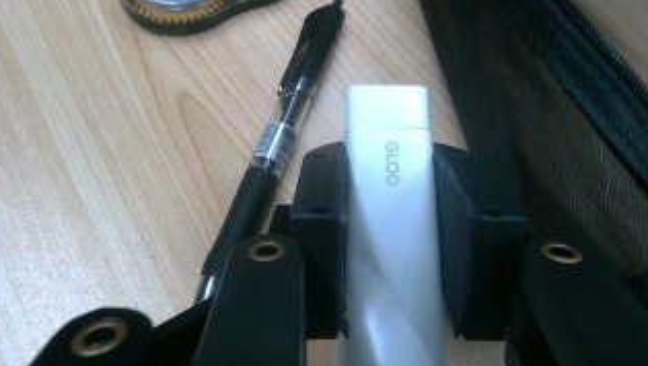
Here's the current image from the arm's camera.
> Camera-wise, the spot at pixel (540, 103) or the glue stick seen at (391, 255), which is closer?
glue stick seen at (391, 255)
> Find the depth of the spot at pixel (85, 91). [m] No need to be exact. Digits only.
0.17
> Give me the direct distance from the spot at pixel (85, 91) to the glue stick seen at (391, 255). [m] No need to be exact. Digits only.
0.14
> Can you tell me which is farther away, the spot at pixel (393, 56) or the spot at pixel (317, 276)?
spot at pixel (393, 56)
> What's the depth to the spot at pixel (441, 338)? [m] No need to be exact. Digits only.
0.09
> Distance of the spot at pixel (175, 332) from camera < 0.034 metres?
Nope.
> Tell me the distance from the camera to the spot at pixel (66, 229). [m] No need to be exact. Digits only.
0.15
